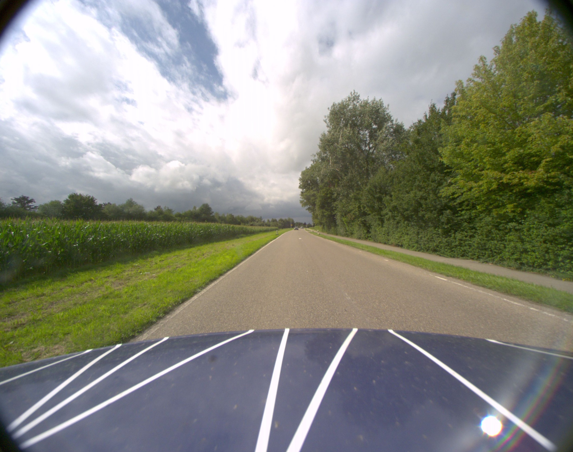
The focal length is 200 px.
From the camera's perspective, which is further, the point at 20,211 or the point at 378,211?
the point at 20,211

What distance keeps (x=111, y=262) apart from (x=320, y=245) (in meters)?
13.1

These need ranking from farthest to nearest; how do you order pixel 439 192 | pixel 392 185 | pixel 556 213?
pixel 392 185 → pixel 439 192 → pixel 556 213

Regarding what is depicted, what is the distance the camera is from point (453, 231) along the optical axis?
462 inches

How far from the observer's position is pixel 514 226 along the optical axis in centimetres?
869

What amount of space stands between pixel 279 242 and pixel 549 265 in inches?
699

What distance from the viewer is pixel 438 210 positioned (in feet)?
41.3

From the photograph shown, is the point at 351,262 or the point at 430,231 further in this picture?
the point at 430,231

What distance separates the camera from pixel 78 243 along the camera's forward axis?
322 inches

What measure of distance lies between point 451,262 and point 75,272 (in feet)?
55.5

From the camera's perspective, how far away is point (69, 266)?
802 centimetres

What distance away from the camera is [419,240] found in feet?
48.0

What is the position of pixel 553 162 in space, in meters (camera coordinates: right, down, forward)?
(10.29, -2.55, 7.79)

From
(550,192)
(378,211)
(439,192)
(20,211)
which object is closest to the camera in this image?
(550,192)

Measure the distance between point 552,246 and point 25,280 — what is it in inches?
732

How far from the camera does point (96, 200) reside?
211 ft

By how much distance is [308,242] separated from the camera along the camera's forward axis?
797 inches

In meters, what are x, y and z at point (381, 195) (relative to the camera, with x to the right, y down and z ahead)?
(9.57, -3.32, 20.53)

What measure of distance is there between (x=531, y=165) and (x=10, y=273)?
20269mm

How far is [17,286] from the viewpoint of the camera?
5.91m

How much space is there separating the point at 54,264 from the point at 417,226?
64.4ft

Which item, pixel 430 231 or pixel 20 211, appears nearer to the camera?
pixel 430 231

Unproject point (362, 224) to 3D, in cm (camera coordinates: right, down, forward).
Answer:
(1028, -46, 2775)
